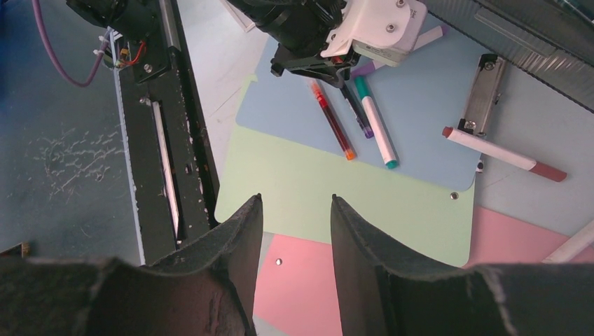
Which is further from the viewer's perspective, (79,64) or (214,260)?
(79,64)

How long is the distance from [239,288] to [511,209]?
0.33 metres

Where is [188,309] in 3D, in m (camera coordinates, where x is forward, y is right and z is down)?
(0.052, -0.019, 0.024)

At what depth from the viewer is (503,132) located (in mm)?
325

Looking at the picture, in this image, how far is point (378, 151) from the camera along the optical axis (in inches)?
14.04

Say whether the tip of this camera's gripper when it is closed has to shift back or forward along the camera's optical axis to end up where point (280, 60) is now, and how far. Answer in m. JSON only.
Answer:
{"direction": "forward", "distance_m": 0.149}

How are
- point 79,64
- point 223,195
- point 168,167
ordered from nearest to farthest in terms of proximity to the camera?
1. point 223,195
2. point 168,167
3. point 79,64

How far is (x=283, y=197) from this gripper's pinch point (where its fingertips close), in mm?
239

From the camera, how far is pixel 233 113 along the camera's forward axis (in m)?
0.44

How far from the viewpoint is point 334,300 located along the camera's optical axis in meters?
0.34

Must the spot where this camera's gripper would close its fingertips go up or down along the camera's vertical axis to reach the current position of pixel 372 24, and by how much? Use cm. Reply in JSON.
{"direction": "up", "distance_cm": 11.6}

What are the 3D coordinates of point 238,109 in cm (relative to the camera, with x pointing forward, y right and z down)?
(43.7, -8.8, -8.5)

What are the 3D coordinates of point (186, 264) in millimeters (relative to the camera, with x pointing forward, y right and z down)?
(70, -26, 22)

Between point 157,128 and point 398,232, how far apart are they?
1.275 feet

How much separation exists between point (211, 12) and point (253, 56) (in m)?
0.12

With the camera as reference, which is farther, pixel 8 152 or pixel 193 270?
pixel 8 152

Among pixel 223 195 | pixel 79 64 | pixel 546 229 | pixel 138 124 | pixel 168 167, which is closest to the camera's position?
pixel 546 229

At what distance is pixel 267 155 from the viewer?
15.98 inches

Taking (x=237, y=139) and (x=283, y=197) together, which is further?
(x=237, y=139)

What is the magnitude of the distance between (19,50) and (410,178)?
2.683ft

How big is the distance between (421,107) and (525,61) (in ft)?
0.35

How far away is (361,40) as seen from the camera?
0.684 ft

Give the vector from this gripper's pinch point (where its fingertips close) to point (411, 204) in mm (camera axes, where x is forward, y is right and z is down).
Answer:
(183, 125, 23)

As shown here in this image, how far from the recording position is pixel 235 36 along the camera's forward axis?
1.524 feet

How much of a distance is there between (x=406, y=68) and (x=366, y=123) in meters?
0.08

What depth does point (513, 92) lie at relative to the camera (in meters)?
0.33

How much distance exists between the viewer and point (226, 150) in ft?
1.43
